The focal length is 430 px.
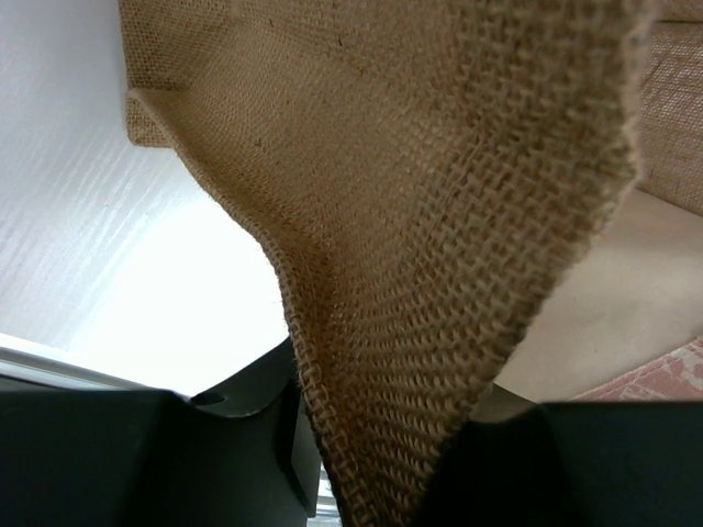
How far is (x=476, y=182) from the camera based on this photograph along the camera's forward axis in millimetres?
66

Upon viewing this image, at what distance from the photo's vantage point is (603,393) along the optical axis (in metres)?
0.186

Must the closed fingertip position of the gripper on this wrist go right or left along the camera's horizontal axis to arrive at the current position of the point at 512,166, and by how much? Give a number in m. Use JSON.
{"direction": "right", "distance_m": 0.021}

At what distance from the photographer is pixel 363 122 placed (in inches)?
3.91

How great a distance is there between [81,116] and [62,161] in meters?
0.026

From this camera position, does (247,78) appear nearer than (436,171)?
No

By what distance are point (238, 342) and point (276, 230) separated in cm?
22.9

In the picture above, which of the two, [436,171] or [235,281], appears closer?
[436,171]

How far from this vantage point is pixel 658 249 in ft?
0.755

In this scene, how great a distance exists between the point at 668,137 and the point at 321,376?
0.279 meters

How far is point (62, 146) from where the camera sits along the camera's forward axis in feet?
0.718

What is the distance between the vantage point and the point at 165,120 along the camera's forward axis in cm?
19.0

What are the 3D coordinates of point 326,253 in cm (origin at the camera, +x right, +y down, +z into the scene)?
(-0.7, -0.3, 10.4)

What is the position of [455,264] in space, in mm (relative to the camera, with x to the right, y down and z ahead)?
(15, 0, 67)

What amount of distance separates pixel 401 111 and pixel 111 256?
228mm

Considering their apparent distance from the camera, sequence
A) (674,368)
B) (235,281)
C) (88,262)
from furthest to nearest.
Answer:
(235,281), (88,262), (674,368)

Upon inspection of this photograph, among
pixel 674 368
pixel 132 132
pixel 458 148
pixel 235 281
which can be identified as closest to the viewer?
pixel 458 148

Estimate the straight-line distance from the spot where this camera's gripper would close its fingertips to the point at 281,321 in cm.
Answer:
19.4

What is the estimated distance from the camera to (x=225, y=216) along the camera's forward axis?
0.278 metres

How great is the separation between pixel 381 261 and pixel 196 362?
266mm

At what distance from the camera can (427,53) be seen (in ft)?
0.245

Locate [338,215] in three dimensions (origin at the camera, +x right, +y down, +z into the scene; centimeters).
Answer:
(-0.4, -1.2, 10.4)

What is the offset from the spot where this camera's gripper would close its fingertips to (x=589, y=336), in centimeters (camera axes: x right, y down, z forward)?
(10.9, 1.5, 5.3)

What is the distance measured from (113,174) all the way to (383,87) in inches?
7.93

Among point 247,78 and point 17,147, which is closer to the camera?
point 247,78

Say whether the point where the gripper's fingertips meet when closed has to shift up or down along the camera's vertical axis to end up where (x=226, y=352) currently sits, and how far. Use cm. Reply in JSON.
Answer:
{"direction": "down", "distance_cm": 4.7}

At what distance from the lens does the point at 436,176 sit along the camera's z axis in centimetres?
7.4
